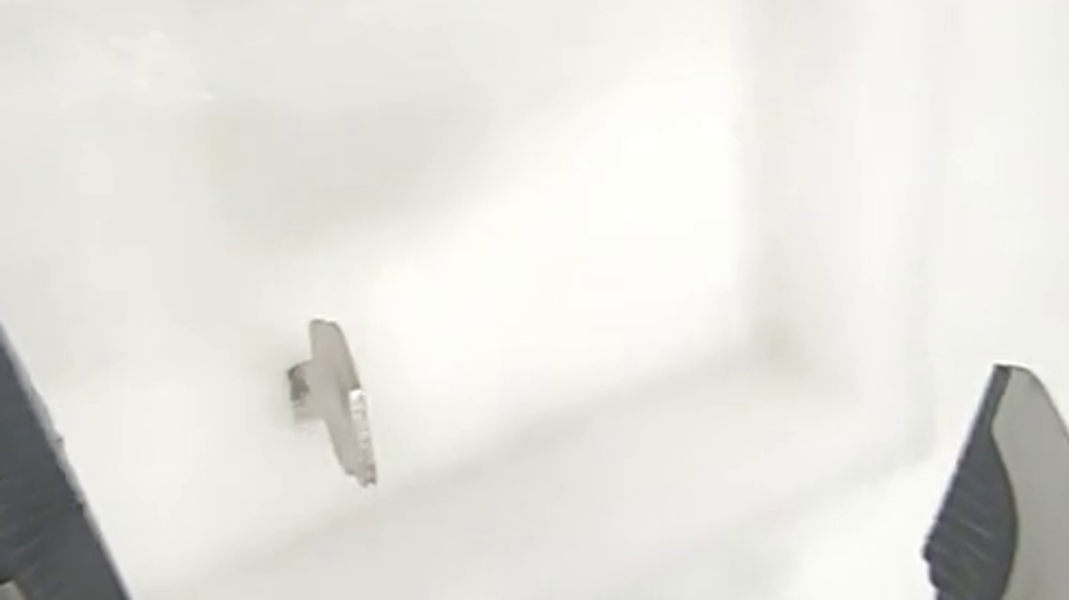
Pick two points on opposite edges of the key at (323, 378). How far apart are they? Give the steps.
True size ≈ 2.9 cm
Edges: (312, 322), (342, 467)
Apparent size = √((342 - 312)² + (467 - 322)²) = 148 px
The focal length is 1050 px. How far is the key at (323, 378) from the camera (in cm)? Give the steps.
Distance = focal length · true size / apparent size = 1050 · 2.9 / 148 = 20.6 cm
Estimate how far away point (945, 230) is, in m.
0.27
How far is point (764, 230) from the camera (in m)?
0.24
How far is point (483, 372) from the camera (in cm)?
22.0
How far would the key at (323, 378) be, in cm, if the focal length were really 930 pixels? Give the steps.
Distance = focal length · true size / apparent size = 930 · 2.9 / 148 = 18.2 cm
